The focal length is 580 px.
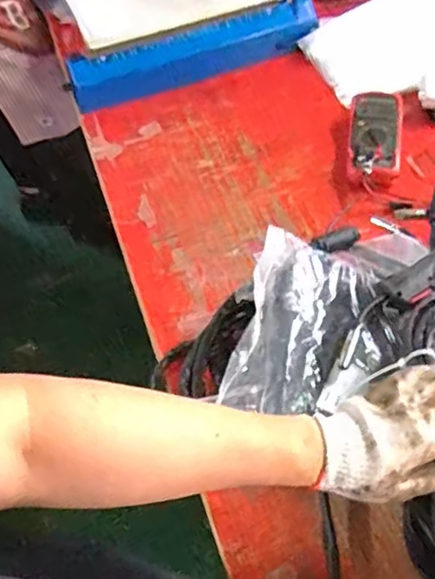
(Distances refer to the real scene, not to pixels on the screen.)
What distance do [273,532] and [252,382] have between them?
0.203 m

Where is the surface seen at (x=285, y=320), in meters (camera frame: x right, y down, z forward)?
(0.093, 0.044, 0.741)

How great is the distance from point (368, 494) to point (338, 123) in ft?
2.799

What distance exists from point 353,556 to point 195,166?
2.543ft

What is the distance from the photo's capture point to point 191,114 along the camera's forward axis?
52.57 inches

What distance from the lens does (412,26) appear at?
4.100 feet

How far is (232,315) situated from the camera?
85.4cm

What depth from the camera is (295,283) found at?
0.765 meters

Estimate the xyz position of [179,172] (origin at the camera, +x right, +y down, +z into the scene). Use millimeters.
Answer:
(-53, -207, 1163)

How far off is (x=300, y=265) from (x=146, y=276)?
0.333 m

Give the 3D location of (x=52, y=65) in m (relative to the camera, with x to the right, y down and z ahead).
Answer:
(-0.348, -0.496, 1.539)

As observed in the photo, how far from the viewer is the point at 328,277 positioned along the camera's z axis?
2.554 ft

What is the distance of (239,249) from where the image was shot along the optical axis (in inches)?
40.04

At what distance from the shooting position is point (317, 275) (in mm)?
773

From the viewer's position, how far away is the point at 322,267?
0.781m

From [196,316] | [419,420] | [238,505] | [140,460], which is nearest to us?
[140,460]

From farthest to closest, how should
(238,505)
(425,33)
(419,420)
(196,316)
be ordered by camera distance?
(425,33)
(196,316)
(238,505)
(419,420)

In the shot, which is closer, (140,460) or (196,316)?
(140,460)

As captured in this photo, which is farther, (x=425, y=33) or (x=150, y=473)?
(x=425, y=33)

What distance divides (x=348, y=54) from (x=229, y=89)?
26.1 centimetres

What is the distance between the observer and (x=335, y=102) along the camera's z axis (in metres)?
1.189

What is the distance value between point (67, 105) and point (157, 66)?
40.0 centimetres

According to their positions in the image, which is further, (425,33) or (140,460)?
(425,33)
